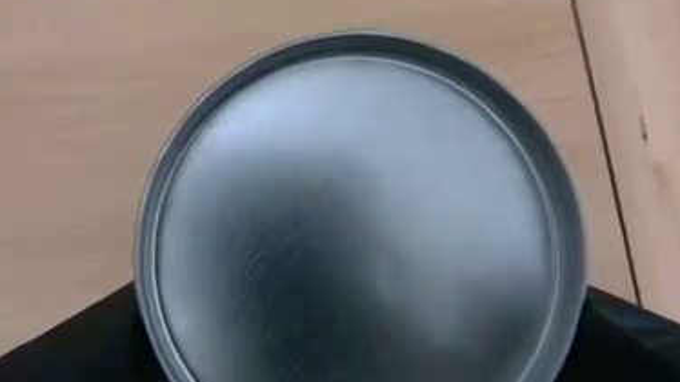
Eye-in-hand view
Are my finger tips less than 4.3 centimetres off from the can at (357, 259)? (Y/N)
Y
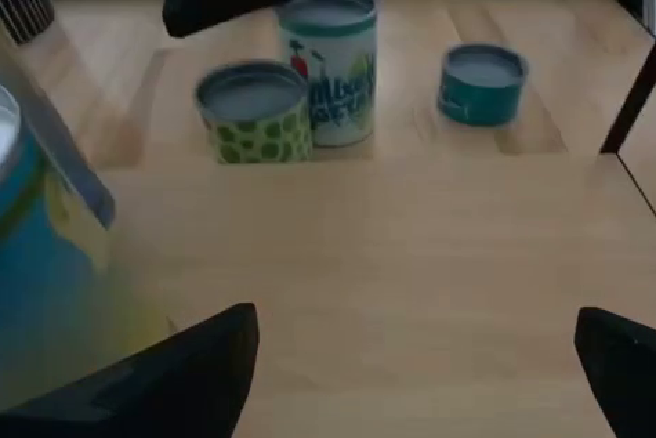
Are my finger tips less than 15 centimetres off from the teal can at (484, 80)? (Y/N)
N
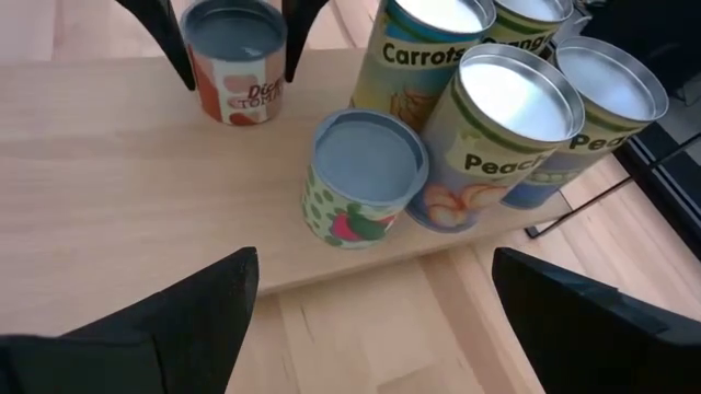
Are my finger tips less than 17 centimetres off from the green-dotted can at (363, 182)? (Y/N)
Y
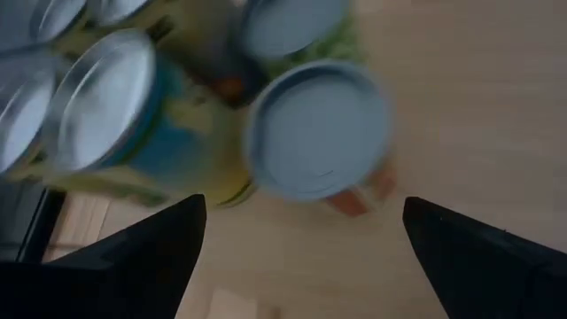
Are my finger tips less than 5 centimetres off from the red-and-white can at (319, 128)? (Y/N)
Y
